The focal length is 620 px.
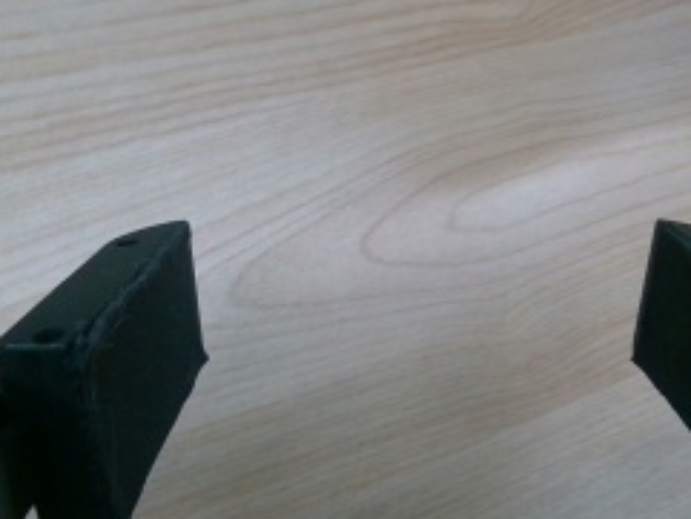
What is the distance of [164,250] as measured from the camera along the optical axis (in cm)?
8.7

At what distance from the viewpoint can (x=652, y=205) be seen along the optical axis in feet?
0.487

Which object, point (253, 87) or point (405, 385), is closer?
point (405, 385)

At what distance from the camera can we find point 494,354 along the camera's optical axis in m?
0.130

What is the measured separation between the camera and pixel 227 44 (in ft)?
0.541

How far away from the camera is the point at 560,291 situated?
13.7cm

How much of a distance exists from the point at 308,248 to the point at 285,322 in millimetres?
18

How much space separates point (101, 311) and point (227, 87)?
97mm

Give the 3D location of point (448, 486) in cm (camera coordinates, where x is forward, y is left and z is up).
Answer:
(11.8, -2.0, -4.4)

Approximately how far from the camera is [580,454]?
12.1cm

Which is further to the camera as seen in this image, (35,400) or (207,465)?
(207,465)

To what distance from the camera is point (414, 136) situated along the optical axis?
154 millimetres

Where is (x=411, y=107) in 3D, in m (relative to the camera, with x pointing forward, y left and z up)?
(0.158, -0.017, 0.038)

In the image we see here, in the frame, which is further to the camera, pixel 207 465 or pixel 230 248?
pixel 230 248

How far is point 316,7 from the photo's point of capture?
17.3 cm

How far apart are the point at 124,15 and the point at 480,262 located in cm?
11.2

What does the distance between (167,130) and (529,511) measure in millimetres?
116
